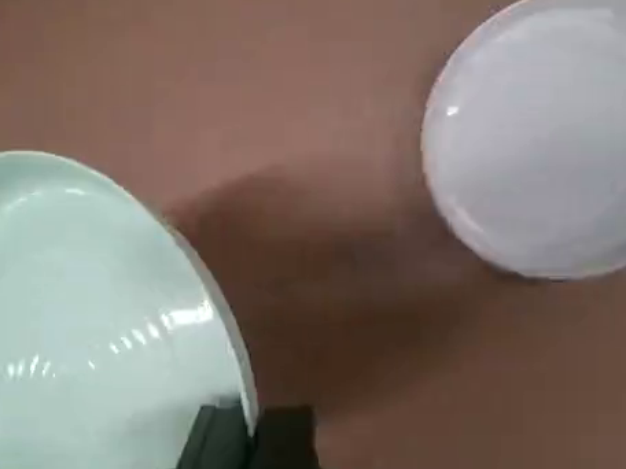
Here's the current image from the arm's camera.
Question: How far is pixel 509,41 from me, looking through this camera? Tell me briefly.
Answer: The camera's distance to pixel 509,41 comes out to 14.1 in.

Question: How far away does pixel 570,284 sit from the point where this was shot? Tell me briefly.
Answer: The distance between the lens and pixel 570,284 is 14.7 in.

Question: 8.6 in: is pixel 504,266 farther than that from the camera? Write 1 for yes and 0 for no.
Answer: 1

Question: In three-dimensional space, how far apart are pixel 504,266 and pixel 509,41? Answer in a sentence.
Answer: The actual distance between pixel 504,266 and pixel 509,41 is close to 5.8 in.

Question: Say the depth of pixel 150,28. Answer in a sentence.
Answer: Relative to the camera, pixel 150,28 sits at a depth of 15.2 in.

Question: At what distance from the camera does pixel 585,210 appear? Tell me briefly.
Answer: Looking through the camera, pixel 585,210 is about 14.4 in away.

Question: What distance is there between pixel 585,210 and pixel 207,222? Tell me briefly.
Answer: distance from pixel 585,210 to pixel 207,222 is roughly 10.4 in

Question: What's the z-distance of pixel 520,198 from the camera? Tell me briefly.
Answer: The range from the camera to pixel 520,198 is 14.5 in.

